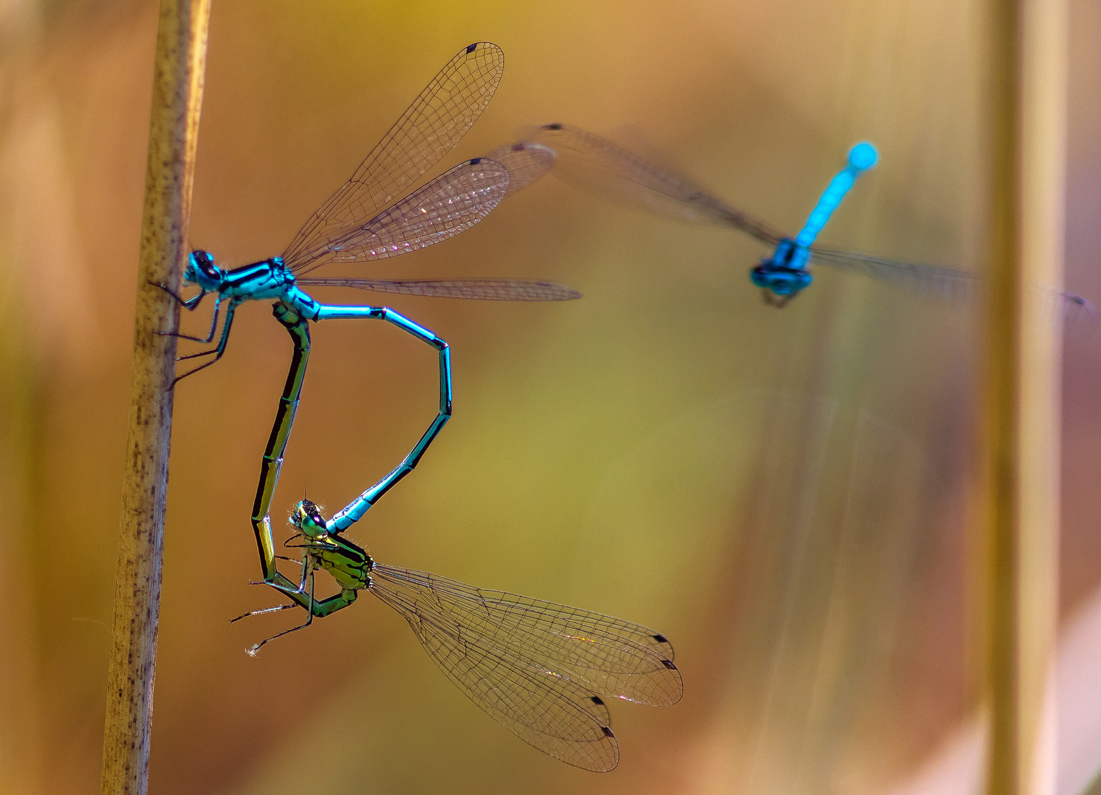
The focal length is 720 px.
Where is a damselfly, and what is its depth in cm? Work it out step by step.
Pixel: (785, 251)
Edge pixels: (538, 137), (1089, 313)
Size in the image = √((1089 - 538)² + (313 - 137)²) = 578 px
True size ≈ 3.9 cm
Depth = focal length × true size / size in the image = 720 × 3.9 / 578 = 4.9 cm
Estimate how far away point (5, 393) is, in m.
0.044
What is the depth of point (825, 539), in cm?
5.8
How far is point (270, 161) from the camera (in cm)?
4.6
